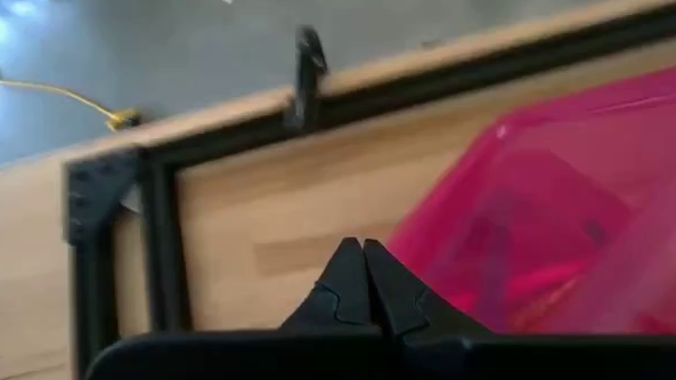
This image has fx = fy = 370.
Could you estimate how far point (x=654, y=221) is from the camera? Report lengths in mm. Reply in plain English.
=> Measured from the camera, point (x=654, y=221) is 227 millimeters away.
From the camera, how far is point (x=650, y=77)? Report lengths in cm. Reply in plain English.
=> From where the picture was taken, point (x=650, y=77) is about 25.4 centimeters away.
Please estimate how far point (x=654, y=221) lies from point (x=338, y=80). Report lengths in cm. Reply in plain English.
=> Point (x=654, y=221) and point (x=338, y=80) are 22.3 centimeters apart.
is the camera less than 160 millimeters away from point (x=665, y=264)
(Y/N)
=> N
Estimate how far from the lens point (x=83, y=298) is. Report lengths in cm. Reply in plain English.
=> The z-distance from the camera to point (x=83, y=298) is 24.2 centimeters.
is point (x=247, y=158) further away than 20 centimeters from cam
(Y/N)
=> Y
